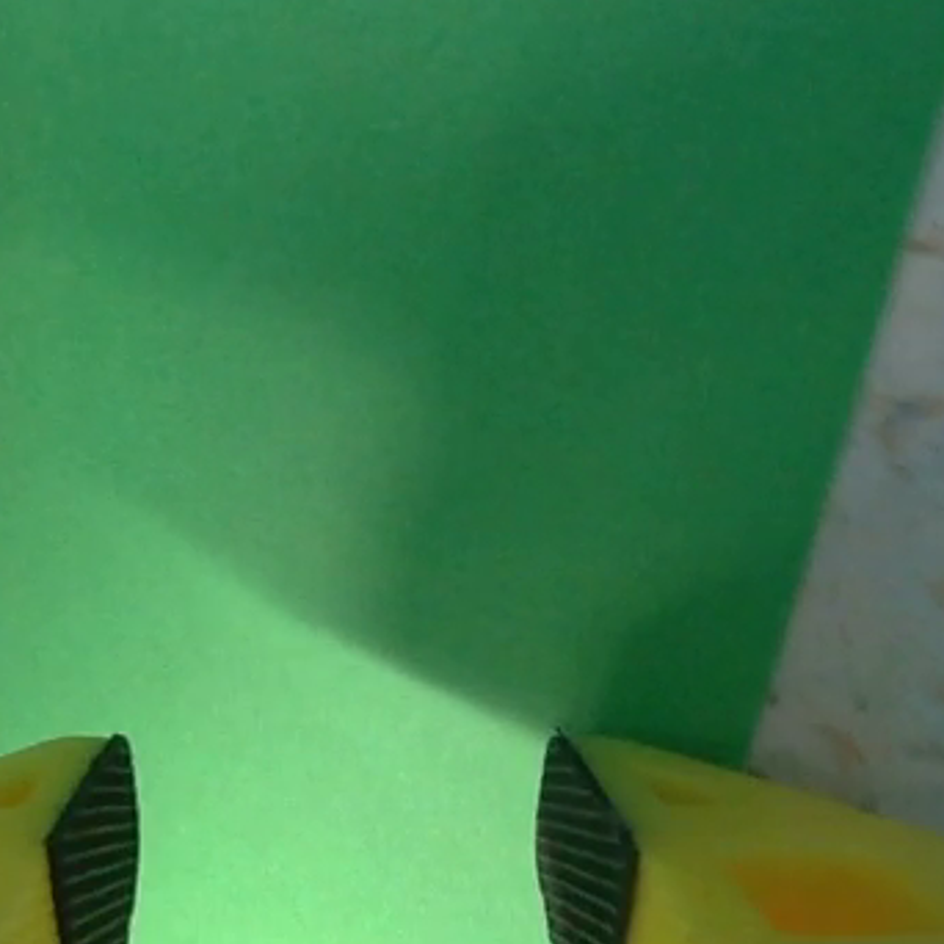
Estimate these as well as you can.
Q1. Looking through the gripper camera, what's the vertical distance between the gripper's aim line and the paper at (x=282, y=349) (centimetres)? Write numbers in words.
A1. three centimetres up

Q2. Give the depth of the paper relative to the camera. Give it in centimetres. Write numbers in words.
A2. ten centimetres

